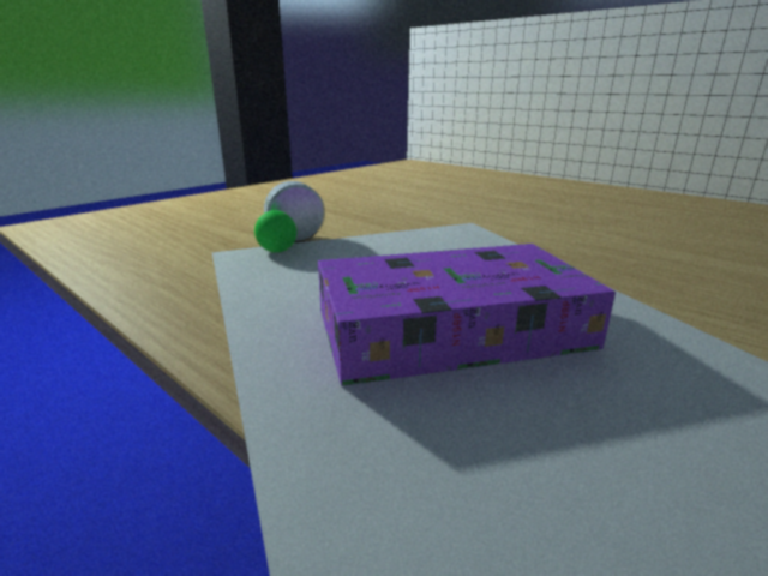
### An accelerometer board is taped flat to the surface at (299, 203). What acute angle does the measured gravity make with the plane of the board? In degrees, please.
0

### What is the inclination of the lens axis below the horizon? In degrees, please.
24

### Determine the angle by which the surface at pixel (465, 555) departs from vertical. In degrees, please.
90

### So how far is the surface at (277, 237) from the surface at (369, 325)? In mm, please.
307

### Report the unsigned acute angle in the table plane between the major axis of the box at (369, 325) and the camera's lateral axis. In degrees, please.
14

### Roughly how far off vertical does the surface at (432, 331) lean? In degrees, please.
0

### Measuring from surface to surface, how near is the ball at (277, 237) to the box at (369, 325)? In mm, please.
174

